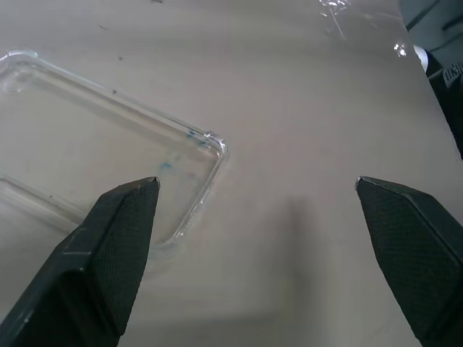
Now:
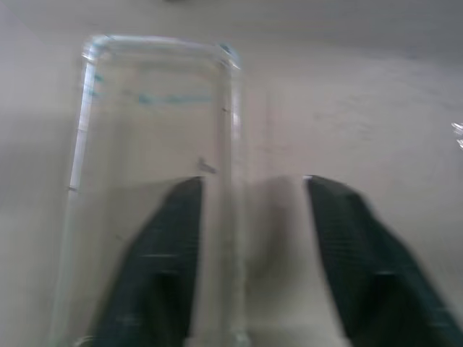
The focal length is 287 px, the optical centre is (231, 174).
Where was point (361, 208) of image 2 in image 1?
on the gripper
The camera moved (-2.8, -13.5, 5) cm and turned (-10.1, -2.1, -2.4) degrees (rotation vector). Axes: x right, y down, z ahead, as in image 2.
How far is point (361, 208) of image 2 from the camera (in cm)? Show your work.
In image 1: it moves with the camera, so can't triangulate
Estimated depth ≈ 7.8 cm
